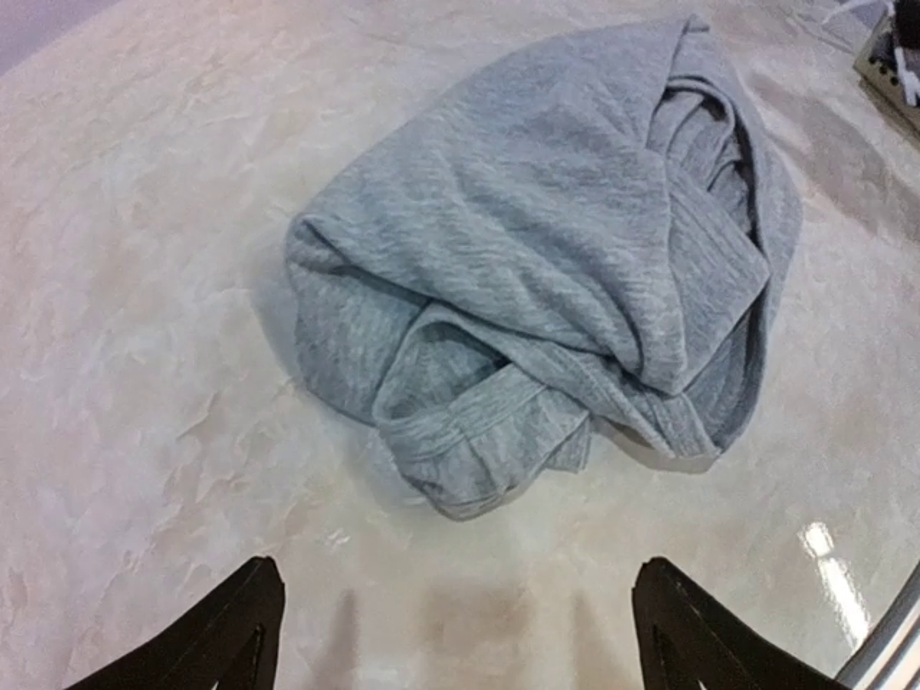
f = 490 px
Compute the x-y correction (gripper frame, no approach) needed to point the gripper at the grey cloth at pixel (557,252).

right 0.037 m, up 0.041 m

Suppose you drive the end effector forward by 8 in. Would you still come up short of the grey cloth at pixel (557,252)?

no

